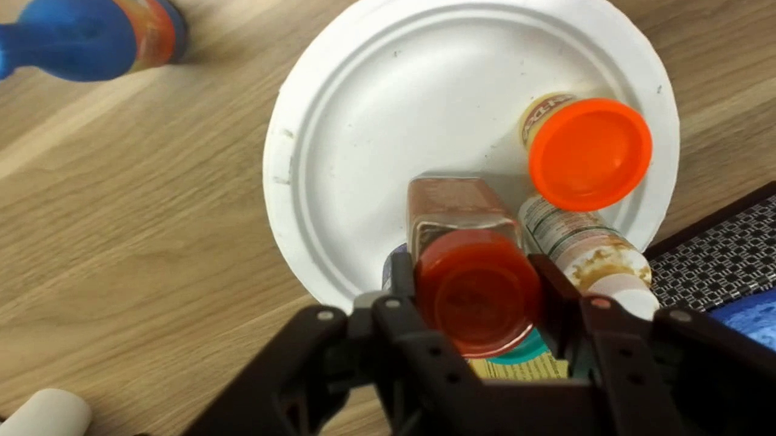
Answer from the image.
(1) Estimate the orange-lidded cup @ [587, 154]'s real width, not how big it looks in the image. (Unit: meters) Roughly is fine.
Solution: 0.05 m
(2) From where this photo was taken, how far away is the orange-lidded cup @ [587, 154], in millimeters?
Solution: 193 mm
